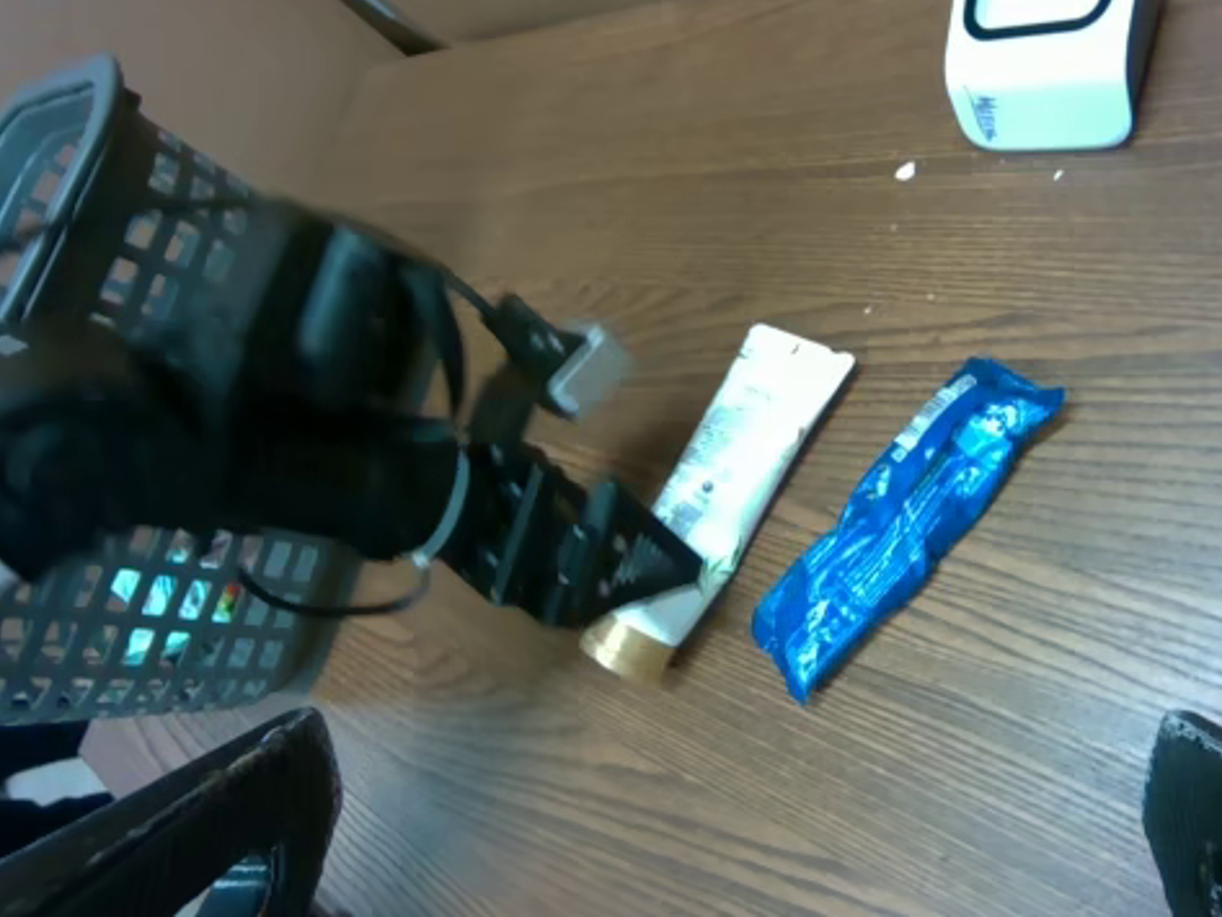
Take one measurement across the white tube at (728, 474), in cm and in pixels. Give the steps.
Actual span: about 21.2 cm
Endpoints: (615, 669), (806, 341)
Span in pixels = sqrt((806 - 615)^2 + (669 - 341)^2) = 380 px
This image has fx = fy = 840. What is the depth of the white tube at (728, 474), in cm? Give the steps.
Distance from the camera = focal length * actual span / span in pixels = 840 * 21.2 / 380 = 46.9 cm
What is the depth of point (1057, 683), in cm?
36.7
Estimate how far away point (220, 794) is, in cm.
7.5
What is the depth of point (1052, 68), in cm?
39.8
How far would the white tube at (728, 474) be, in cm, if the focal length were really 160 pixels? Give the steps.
Distance from the camera = focal length * actual span / span in pixels = 160 * 21.2 / 380 = 8.9 cm
